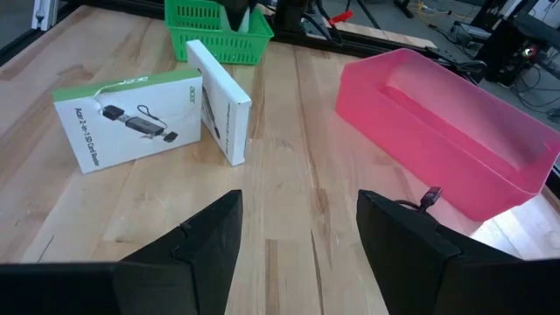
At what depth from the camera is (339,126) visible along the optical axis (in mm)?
395

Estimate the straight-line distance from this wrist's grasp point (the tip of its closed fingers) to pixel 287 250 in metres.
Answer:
0.157

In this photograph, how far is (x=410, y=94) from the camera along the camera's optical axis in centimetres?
48.6

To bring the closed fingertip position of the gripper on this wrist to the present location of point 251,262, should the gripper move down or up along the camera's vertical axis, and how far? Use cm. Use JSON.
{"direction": "down", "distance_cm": 7.2}

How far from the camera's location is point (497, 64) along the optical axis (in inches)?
109.68

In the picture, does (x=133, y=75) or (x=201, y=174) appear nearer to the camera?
(x=201, y=174)

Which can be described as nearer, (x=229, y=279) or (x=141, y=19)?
(x=229, y=279)

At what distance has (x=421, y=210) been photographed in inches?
11.70

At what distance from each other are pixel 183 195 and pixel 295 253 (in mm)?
116

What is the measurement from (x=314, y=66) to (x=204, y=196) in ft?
1.094

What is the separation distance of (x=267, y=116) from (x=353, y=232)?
18.1cm

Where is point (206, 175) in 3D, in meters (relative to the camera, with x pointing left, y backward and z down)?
(0.074, -0.290, 0.022)

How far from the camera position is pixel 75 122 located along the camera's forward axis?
219 millimetres

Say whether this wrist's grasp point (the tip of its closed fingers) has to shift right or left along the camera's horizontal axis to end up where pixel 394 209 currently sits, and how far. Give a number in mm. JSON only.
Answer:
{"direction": "right", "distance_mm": 24}

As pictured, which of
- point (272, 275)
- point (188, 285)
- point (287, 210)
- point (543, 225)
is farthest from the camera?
point (543, 225)

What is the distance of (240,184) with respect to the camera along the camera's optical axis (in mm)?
291

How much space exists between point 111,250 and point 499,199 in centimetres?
36.3

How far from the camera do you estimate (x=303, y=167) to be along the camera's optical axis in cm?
32.5

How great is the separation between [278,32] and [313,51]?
75mm

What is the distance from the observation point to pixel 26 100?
30.7 cm

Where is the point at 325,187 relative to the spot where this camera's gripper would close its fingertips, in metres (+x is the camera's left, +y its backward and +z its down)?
(-0.041, -0.203, 0.018)

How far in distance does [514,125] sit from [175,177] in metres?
0.463

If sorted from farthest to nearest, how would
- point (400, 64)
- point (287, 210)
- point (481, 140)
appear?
point (400, 64), point (481, 140), point (287, 210)

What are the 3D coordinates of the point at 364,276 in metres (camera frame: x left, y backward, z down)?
(-0.075, -0.249, 0.108)

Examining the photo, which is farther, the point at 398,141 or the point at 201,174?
the point at 398,141

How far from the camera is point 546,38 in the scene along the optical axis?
255.9 centimetres

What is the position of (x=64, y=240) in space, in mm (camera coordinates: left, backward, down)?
(166, -218, 67)
